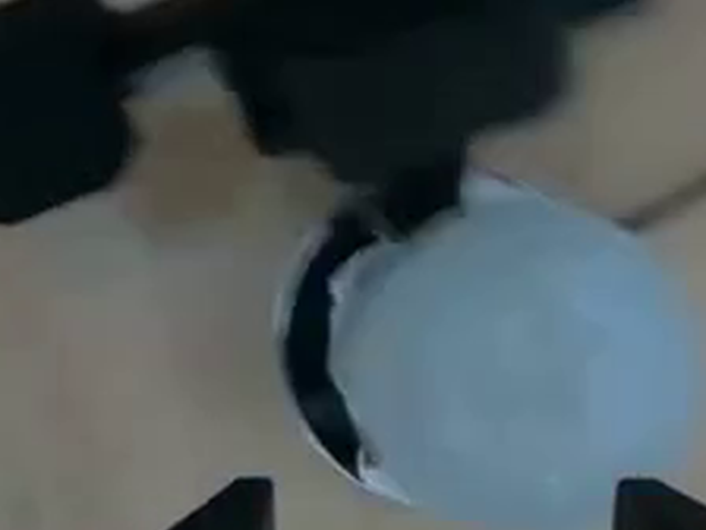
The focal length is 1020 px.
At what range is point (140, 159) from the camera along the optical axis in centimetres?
30.5

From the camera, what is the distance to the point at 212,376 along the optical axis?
1.001 ft

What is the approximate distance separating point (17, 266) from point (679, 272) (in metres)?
0.198

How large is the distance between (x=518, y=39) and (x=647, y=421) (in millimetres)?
65

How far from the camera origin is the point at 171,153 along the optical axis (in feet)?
1.002

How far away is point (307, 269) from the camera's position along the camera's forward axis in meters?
0.303

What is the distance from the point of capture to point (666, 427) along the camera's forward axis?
17.0cm

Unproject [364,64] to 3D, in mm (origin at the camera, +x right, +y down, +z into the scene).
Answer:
(2, -31, 160)

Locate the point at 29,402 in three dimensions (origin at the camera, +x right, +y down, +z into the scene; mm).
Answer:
(-97, 41, 304)

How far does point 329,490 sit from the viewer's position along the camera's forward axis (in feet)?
1.003

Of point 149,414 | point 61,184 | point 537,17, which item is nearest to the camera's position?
point 537,17

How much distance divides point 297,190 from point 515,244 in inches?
5.45

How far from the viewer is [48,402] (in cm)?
30.4

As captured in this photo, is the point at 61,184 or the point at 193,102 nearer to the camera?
the point at 61,184

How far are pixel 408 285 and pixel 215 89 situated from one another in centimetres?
14.8

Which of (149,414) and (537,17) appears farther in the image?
(149,414)

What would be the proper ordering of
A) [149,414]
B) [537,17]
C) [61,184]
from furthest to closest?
[149,414]
[61,184]
[537,17]

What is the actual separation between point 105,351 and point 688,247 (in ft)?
0.582

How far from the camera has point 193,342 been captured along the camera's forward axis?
30.5 cm

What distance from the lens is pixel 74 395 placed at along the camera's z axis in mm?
304

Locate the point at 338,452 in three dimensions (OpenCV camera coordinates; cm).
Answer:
(-0.4, 5.5, 29.6)

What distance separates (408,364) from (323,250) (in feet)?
0.435
